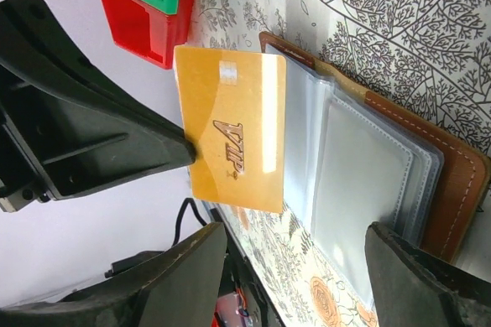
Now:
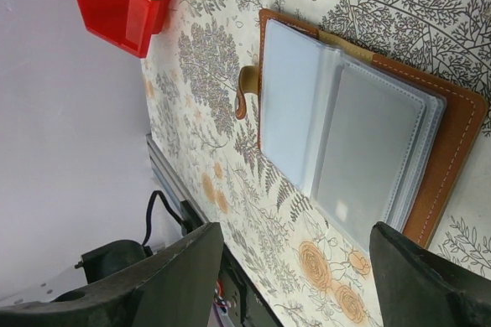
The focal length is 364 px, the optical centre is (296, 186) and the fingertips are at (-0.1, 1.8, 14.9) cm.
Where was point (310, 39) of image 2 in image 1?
[303, 68]
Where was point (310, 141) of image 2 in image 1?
[307, 178]
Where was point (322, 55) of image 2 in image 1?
[315, 87]
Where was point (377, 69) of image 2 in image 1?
[368, 108]
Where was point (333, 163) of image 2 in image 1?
[328, 205]
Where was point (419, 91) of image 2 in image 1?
[407, 141]
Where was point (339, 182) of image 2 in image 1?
[334, 225]
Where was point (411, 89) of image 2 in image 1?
[399, 136]
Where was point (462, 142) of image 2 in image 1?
[462, 208]
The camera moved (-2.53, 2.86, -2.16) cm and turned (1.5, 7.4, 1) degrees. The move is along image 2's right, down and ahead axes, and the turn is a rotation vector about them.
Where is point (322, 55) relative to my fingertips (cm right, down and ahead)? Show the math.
Same point in image 1: (315, 87)
Lens distortion: small
Corrected for the turn = (315, 87) rotated by (-1.5, -7.4, -1) degrees = (266, 97)
Shift in x = 266 − 322 = -56 px
Pixels from centre = 266 − 296 = -30 px
Depth = (focal length × move right − pixels from centre × move ahead) / shift = (364 × (-2.53) − (-30) × (-2.16)) / (-56) = (-920.92 − 64.8) / (-56) = -985.72 / (-56) = 17.6 cm
Right of the camera = (x − centre x) × depth / focal length = (322 − 296) × 17.6 / 364 = 1.3 cm
Down from the camera = (y − centre y) × depth / focal length = (55 − 186) × 17.6 / 364 = -6.3 cm
Offset = (right, down, depth) − fingertips = (1.3, -6.3, 17.6) − (-0.1, 1.8, 14.9) = (1.4, -8.1, 2.7) cm
Is that point where the fingertips would close? no
